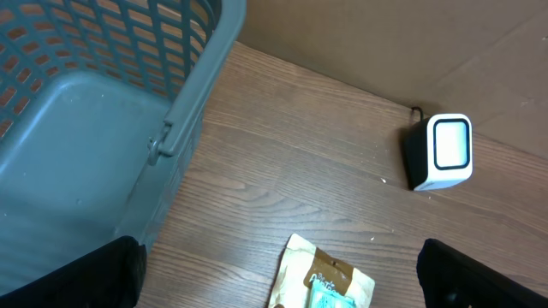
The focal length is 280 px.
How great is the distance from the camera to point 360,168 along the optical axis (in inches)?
19.67

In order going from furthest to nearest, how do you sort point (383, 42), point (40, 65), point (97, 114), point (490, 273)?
1. point (383, 42)
2. point (97, 114)
3. point (40, 65)
4. point (490, 273)

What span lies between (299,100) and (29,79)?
39.9 cm

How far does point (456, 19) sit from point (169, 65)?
38.7 cm

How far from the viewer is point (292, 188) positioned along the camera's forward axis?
1.523 feet

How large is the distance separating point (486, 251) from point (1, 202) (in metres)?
0.765

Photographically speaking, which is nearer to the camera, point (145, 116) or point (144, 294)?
point (144, 294)

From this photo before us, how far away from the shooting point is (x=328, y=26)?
0.448 metres

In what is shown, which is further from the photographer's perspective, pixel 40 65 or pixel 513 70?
pixel 513 70

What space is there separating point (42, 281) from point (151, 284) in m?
0.370

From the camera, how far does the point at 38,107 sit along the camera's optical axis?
1.298 ft

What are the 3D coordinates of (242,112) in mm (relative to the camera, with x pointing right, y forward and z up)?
(-58, 488, 74)

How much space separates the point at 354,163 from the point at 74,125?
17.77 inches

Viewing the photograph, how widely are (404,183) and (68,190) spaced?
1.773 ft

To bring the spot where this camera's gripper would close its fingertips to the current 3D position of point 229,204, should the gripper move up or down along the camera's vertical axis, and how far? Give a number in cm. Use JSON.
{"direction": "down", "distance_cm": 4.3}

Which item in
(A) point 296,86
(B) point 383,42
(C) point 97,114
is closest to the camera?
(C) point 97,114

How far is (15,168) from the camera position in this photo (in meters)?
0.376

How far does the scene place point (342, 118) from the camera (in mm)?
524

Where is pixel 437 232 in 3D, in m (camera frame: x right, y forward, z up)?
(0.288, 0.492, -0.138)

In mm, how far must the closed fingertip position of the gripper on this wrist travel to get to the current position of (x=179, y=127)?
111

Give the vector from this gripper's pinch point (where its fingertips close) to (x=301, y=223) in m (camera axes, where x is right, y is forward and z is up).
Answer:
(0.043, 0.354, -0.077)

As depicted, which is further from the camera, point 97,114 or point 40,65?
point 97,114

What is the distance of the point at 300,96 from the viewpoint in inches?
20.53

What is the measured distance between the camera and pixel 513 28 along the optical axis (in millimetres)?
365

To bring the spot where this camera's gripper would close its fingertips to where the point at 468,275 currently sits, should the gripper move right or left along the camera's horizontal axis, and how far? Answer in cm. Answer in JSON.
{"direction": "right", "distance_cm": 5.0}

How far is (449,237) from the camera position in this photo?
0.494 m

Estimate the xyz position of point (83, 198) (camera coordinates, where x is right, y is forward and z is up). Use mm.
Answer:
(-268, 384, -61)
